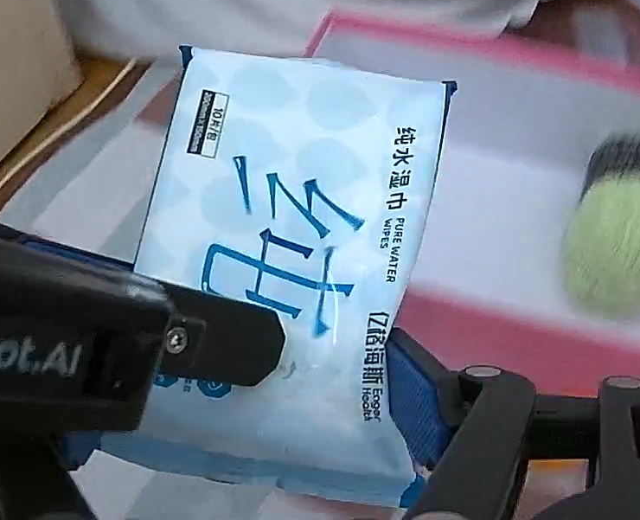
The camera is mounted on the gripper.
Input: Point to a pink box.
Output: [517, 336]
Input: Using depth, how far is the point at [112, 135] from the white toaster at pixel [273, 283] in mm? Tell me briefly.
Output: The camera can't see the white toaster from here.
